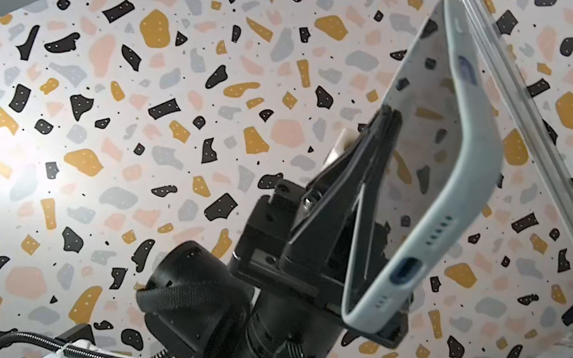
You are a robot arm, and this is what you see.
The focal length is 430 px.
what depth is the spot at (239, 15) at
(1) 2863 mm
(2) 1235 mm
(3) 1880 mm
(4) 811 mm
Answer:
4
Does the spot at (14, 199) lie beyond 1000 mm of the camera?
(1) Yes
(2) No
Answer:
2
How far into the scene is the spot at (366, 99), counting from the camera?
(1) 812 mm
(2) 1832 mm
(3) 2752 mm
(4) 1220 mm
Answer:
1
